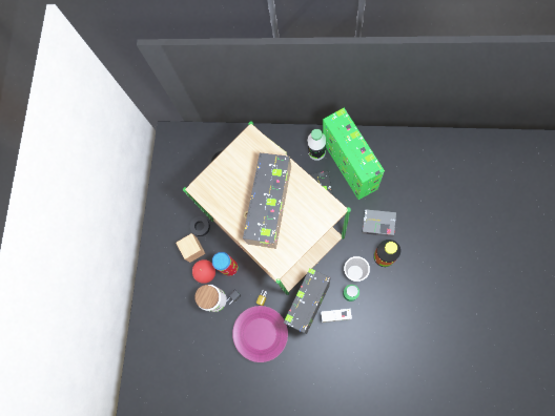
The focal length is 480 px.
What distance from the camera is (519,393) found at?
131.7cm

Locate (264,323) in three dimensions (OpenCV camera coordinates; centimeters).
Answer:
(-3.9, 34.3, 142.1)

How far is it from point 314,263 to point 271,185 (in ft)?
1.34

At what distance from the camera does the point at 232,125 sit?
1.60 metres

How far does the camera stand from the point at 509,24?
90.10 inches

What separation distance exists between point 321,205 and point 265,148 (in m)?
0.20

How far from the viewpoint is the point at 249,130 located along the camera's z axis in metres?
1.24

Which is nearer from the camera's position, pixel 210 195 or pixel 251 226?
pixel 251 226

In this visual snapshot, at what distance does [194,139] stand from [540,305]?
1137 millimetres

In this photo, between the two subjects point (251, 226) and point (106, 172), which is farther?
point (106, 172)

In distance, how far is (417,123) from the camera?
184.3 centimetres

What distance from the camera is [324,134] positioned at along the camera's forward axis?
1.46m

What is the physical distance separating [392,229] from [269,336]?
18.84 inches

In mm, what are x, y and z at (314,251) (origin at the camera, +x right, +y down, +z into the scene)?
(112, 131, 1457)

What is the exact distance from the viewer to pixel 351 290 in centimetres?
134.0

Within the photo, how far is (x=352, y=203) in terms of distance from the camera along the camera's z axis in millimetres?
1498
